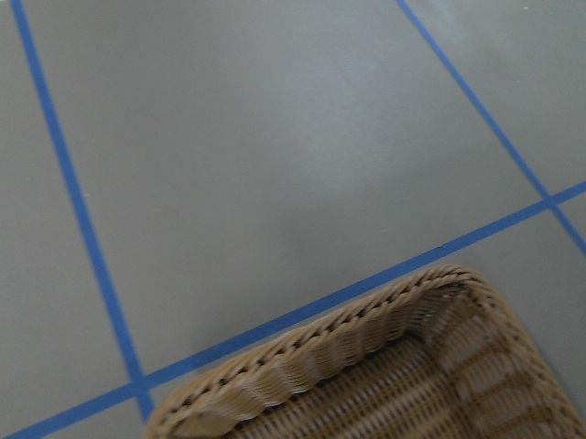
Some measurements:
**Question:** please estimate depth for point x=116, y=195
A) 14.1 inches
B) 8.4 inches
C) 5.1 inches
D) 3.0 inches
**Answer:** A) 14.1 inches

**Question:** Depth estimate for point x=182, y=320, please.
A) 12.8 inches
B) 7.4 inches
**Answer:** A) 12.8 inches

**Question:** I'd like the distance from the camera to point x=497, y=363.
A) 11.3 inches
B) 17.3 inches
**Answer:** A) 11.3 inches

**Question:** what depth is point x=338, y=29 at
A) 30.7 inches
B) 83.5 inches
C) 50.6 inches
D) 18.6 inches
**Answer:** D) 18.6 inches

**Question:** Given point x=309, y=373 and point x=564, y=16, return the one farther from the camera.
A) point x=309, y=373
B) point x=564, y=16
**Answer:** B) point x=564, y=16

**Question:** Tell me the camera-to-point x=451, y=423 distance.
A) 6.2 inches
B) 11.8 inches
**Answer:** B) 11.8 inches

